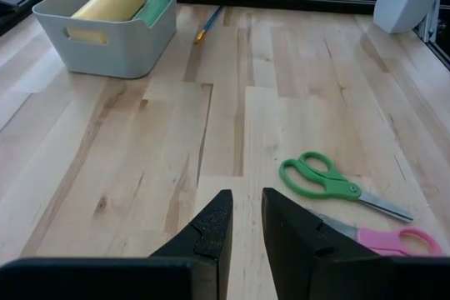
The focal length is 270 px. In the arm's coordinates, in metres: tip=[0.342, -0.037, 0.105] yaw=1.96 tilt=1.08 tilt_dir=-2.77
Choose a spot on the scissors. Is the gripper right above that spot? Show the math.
Scissors: pixel (341, 188)
Where the gripper would land: (230, 288)
Gap right in the image ≈ 0.107 m
Gap up in the image ≈ 0.088 m
Image right, in the arm's axes = (cos(yaw), sin(yaw)) = (cos(1.96), sin(1.96)) = (-0.379, 0.925)
Image up, in the arm's axes = (-sin(yaw), cos(yaw)) = (-0.925, -0.379)
Move = gap right × image right + gap up × image up = 0.107 × (-0.379, 0.925) + 0.088 × (-0.925, -0.379) = (-0.122, 0.066) m
Target = tip + move = (0.342, -0.037) + (-0.122, 0.066) = (0.220, 0.029) m
Length of the move = √((-0.122)² + 0.066²) = 0.139 m
Lined up (within 0.02 m)? 0.139 ≥ 0.02, so no
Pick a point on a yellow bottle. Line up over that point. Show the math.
Yellow bottle: pixel (100, 13)
Where the gripper would land: (230, 288)
Gap right in the image ≈ -0.165 m
Gap up in the image ≈ 0.300 m
Image right, in the arm's axes = (cos(yaw), sin(yaw)) = (cos(1.96), sin(1.96)) = (-0.379, 0.925)
Image up, in the arm's axes = (-sin(yaw), cos(yaw)) = (-0.925, -0.379)
Move = gap right × image right + gap up × image up = -0.165 × (-0.379, 0.925) + 0.300 × (-0.925, -0.379) = (-0.215, -0.266) m
Target = tip + move = (0.342, -0.037) + (-0.215, -0.266) = (0.127, -0.303) m
Length of the move = √((-0.215)² + (-0.266)²) = 0.342 m
Already lined up (within 0.02 m)? 0.342 ≥ 0.02, so no
